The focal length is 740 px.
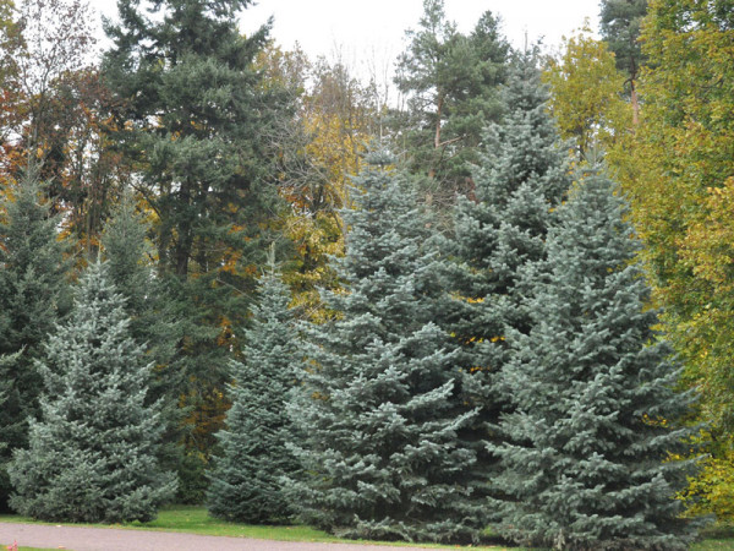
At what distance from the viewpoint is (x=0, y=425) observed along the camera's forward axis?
19078 mm

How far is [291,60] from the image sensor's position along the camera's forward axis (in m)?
36.5

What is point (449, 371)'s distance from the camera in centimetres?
1554

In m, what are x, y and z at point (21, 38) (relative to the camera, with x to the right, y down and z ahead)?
(-12.48, -8.55, 26.75)

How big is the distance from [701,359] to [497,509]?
576 cm

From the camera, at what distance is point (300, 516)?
1541 centimetres

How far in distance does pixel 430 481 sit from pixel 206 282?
1522cm

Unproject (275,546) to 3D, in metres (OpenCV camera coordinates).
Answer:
(-1.51, 4.50, 12.30)

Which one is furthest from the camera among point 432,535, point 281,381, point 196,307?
point 196,307

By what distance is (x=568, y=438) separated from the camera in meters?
13.0

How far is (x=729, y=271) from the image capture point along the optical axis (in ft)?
44.6

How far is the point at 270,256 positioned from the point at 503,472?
31.4ft

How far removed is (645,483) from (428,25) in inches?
1068

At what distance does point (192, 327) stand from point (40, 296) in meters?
6.51

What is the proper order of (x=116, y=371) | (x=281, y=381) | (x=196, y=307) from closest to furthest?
(x=116, y=371) < (x=281, y=381) < (x=196, y=307)

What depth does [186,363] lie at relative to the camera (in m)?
25.1

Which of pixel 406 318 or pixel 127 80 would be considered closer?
pixel 406 318

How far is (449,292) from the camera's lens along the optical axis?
55.4 feet

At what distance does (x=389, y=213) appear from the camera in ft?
52.5

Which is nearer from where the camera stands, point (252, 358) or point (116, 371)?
point (116, 371)

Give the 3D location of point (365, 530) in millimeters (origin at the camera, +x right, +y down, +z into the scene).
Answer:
(-35, 4862, 14125)

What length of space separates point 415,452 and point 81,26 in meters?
22.2

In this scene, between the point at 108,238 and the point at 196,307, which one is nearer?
the point at 108,238
